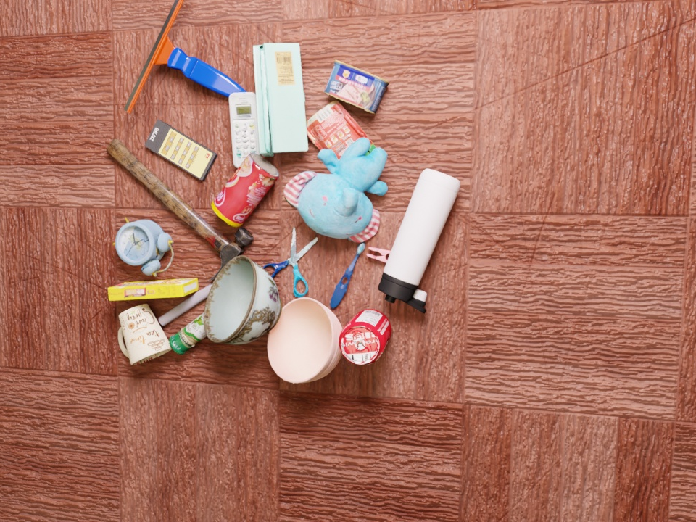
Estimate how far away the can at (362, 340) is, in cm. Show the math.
Edges: (365, 309), (365, 364)
Actual span across the line of sight ≈ 9.3 cm
Span in the image = 364 − 309 = 55 px
Focal length ≈ 670 px
Depth = focal length × actual span ÷ span in the image = 670 × 9.3 ÷ 55 = 113.3 cm
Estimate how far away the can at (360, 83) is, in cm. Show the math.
Edges: (330, 75), (381, 98)
Actual span across the line of sight ≈ 9.5 cm
Span in the image = √((381 − 330)² + (98 − 75)²) = 56 px
Depth = focal length × actual span ÷ span in the image = 670 × 9.5 ÷ 56 = 113.7 cm
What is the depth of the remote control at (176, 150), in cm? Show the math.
Edges: (151, 132), (210, 168)
Actual span across the line of sight ≈ 12.9 cm
Span in the image = √((210 − 151)² + (168 − 132)²) = 69 px
Depth = focal length × actual span ÷ span in the image = 670 × 12.9 ÷ 69 = 125.3 cm
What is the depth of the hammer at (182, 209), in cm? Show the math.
Edges: (113, 140), (233, 258)
Actual span across the line of sight ≈ 31.5 cm
Span in the image = √((233 − 113)² + (258 − 140)²) = 168 px
Depth = focal length × actual span ÷ span in the image = 670 × 31.5 ÷ 168 = 125.6 cm
